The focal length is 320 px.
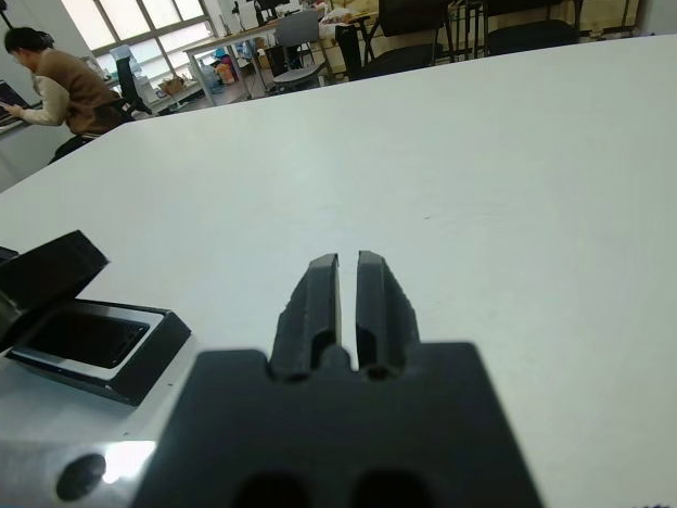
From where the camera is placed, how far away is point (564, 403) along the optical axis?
0.385 feet

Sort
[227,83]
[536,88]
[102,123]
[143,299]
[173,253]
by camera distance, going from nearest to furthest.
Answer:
[143,299], [173,253], [536,88], [102,123], [227,83]

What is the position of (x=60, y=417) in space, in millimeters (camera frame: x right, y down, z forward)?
(-154, 90, 173)

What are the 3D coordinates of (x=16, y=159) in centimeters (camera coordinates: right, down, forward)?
(-252.6, -74.6, 255.4)

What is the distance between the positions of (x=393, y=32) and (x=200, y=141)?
2.451 m

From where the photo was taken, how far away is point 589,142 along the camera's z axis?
262 mm

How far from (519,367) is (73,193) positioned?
0.639 m

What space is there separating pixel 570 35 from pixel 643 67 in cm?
209.3

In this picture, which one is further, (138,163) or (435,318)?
(138,163)

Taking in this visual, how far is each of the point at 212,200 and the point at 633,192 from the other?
362mm

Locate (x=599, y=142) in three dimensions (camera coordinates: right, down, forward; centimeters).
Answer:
(21.1, -9.0, 25.8)

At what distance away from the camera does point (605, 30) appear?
2.077 meters

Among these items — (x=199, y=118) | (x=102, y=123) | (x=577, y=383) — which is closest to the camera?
(x=577, y=383)

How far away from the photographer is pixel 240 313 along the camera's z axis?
0.672ft

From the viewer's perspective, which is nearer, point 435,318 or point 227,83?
point 435,318

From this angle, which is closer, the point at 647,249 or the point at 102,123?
the point at 647,249

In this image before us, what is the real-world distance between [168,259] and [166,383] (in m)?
0.135

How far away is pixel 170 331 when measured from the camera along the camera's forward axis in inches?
7.38

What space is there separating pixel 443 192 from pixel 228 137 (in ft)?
1.339

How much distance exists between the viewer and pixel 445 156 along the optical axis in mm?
304

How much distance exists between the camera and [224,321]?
20.2 centimetres

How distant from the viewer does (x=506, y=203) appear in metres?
0.226

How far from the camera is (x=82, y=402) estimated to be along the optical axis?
17.8 cm
